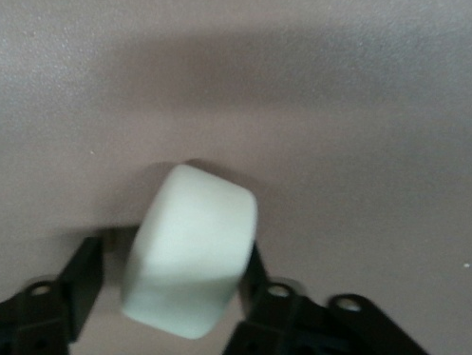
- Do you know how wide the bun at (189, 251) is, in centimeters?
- Around 3.8 centimeters
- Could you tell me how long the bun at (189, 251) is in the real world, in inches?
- Around 2.2 inches
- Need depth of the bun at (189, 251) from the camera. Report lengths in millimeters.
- Around 121 millimeters
